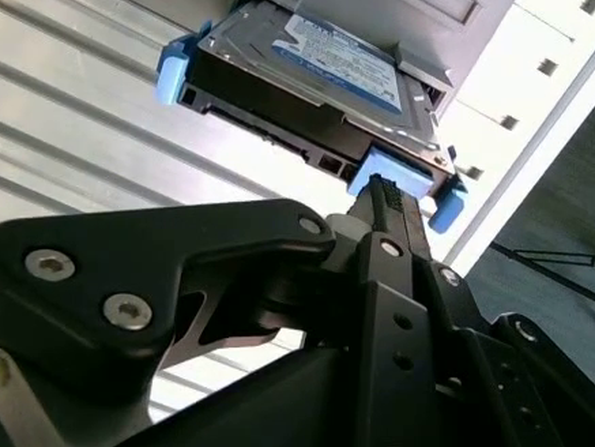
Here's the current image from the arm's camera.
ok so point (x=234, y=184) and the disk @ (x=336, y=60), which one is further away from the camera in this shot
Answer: point (x=234, y=184)
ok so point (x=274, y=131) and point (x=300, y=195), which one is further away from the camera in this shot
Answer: point (x=300, y=195)
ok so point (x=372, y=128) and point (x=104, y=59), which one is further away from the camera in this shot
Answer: point (x=104, y=59)
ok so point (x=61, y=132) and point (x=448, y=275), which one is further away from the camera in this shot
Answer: point (x=61, y=132)
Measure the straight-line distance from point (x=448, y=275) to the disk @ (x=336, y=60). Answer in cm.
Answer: 15 cm
